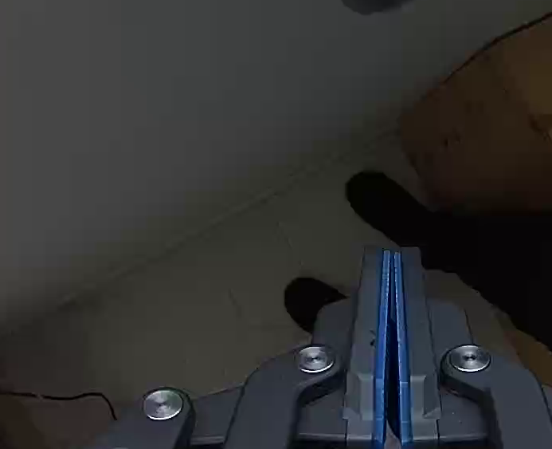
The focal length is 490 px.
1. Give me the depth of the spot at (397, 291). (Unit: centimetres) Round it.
10 cm
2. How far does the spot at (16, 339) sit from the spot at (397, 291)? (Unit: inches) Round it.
38 in
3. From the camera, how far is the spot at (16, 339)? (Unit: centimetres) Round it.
86 cm
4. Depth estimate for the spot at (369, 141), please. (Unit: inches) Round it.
37 in
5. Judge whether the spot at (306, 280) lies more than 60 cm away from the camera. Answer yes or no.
yes
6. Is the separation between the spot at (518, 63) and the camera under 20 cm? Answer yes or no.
no
